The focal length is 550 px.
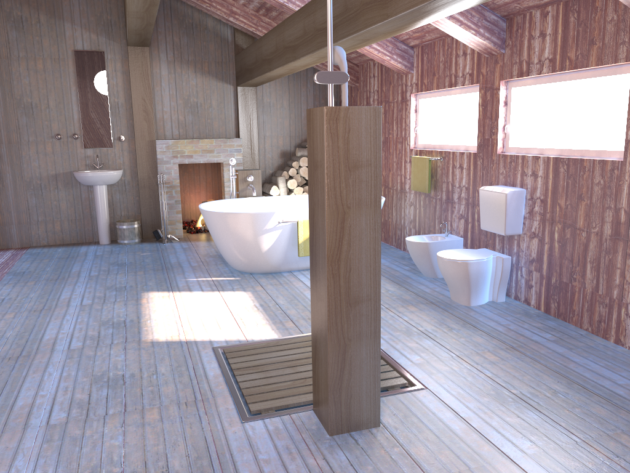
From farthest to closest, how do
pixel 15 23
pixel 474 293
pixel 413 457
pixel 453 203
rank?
pixel 15 23, pixel 453 203, pixel 474 293, pixel 413 457

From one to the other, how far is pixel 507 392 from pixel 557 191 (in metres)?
1.68

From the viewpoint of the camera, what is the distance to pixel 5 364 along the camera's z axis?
133 inches

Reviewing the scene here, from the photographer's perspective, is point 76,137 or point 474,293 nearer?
point 474,293

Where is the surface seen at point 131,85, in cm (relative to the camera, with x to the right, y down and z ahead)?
(-233, -191, 692)

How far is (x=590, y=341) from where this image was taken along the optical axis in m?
3.55

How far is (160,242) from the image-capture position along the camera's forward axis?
7024mm

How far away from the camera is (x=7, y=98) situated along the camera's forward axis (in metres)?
6.60

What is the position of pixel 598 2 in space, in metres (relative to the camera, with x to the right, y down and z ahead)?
(1.78, -1.47, 3.43)

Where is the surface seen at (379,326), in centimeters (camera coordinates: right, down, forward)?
(30, 41, 249)

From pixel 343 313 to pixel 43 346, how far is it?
2.33m

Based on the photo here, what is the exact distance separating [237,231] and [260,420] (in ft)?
8.75

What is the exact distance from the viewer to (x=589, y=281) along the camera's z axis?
12.1 ft

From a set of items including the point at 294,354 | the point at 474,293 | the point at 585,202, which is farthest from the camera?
the point at 474,293

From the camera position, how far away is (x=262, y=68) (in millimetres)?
5923

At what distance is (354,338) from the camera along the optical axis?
96.7 inches

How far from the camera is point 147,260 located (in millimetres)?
6051

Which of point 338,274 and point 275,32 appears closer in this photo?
point 338,274

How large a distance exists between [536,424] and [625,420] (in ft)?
1.42

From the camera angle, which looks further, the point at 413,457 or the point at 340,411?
the point at 340,411

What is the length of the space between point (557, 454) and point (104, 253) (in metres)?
5.48

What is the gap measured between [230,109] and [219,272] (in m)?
2.88

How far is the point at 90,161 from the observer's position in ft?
23.0
